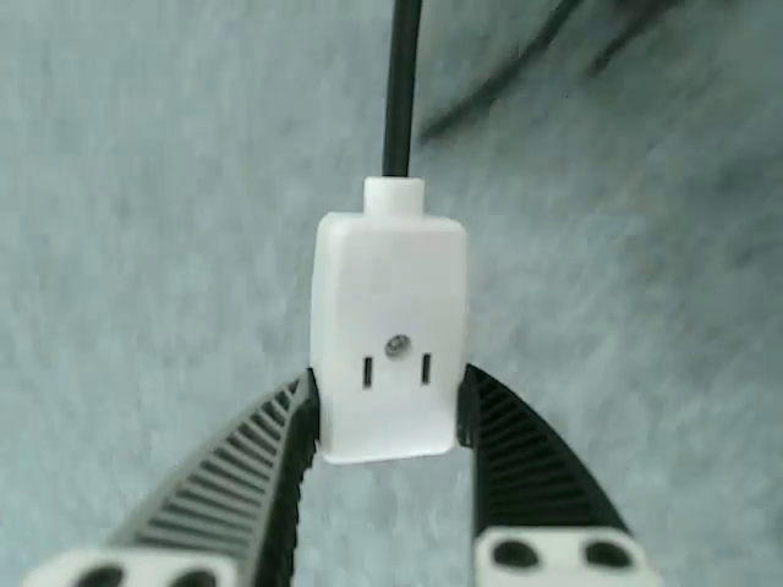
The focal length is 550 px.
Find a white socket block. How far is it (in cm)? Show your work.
Location: (392, 306)
Edge pixels: (389, 177), (389, 459)
Apparent size = 459 - 177 = 282 px
Actual size ≈ 6.1 cm
Distance from the camera = focal length · actual size / apparent size = 550 · 6.1 / 282 = 11.9 cm
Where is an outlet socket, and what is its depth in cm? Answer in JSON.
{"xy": [392, 332], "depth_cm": 11.8}
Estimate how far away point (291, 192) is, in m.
0.252
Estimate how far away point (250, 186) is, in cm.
25.7
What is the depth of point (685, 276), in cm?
20.8
